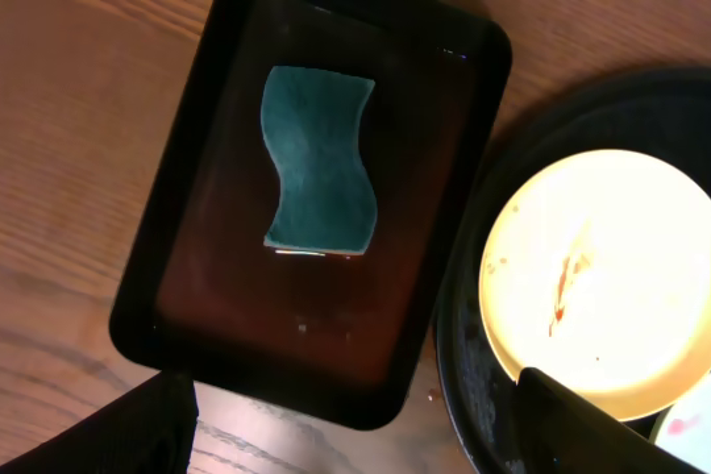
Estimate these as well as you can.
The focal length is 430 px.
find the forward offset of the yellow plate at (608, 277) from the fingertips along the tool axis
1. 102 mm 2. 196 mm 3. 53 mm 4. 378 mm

2. 196 mm

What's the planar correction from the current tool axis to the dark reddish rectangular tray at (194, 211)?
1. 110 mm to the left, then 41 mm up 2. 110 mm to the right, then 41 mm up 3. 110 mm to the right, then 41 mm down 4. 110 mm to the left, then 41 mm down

4. 110 mm to the left, then 41 mm down

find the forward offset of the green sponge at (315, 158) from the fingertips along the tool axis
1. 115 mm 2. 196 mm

2. 196 mm

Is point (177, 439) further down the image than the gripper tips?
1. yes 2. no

1. yes

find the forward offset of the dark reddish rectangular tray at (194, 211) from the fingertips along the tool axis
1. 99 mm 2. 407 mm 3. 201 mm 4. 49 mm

3. 201 mm

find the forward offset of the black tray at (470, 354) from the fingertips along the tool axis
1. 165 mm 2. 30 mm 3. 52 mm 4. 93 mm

1. 165 mm

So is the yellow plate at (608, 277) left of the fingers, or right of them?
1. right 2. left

1. right

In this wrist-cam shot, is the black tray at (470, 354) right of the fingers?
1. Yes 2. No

1. Yes

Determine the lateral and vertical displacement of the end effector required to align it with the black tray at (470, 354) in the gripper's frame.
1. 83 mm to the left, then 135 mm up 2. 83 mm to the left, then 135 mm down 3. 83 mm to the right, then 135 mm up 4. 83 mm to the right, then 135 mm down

4. 83 mm to the right, then 135 mm down

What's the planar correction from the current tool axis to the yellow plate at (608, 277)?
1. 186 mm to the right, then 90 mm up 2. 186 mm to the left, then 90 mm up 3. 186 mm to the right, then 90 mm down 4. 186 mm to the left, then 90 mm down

3. 186 mm to the right, then 90 mm down

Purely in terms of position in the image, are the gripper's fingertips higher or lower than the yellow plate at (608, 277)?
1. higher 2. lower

2. lower

